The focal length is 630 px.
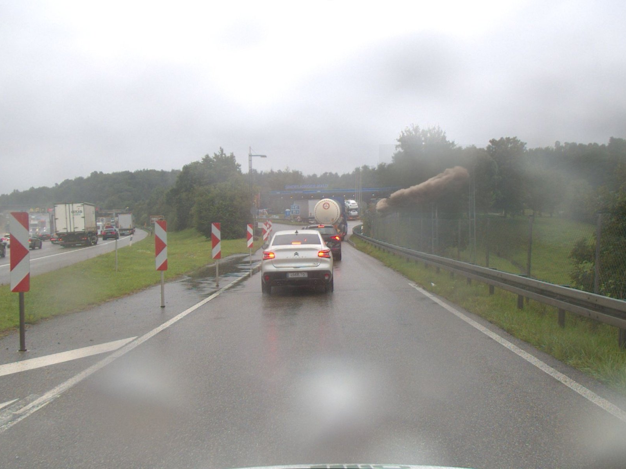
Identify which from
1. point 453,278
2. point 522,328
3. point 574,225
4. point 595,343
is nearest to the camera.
point 595,343

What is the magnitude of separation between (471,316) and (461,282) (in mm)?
4980

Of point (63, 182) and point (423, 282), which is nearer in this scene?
point (63, 182)

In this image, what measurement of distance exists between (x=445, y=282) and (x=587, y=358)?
9.19 meters

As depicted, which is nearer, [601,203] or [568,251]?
[601,203]

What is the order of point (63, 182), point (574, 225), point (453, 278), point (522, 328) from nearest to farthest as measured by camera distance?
point (63, 182)
point (522, 328)
point (574, 225)
point (453, 278)

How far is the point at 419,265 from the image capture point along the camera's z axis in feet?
73.3

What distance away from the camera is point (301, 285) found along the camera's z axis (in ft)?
47.2

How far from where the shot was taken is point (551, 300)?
30.3 ft

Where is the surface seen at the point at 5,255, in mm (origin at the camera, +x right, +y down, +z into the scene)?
(-3970, 254, 8261)

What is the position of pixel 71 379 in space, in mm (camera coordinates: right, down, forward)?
(-3084, 1764, 8158)

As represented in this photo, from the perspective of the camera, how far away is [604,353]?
24.1 feet

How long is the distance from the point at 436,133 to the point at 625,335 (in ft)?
160

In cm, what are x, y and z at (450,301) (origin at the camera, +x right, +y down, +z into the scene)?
(287, 133, 1312)

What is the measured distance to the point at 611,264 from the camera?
10620mm

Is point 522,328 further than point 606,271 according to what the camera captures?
No

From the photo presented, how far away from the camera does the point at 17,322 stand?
1052 centimetres

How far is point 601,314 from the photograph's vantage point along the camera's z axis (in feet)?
24.7

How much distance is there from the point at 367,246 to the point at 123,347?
31.2m

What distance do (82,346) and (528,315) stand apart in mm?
6778

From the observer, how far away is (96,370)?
7.31 metres

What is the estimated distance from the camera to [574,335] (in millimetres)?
8407

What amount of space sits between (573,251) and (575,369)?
3933mm
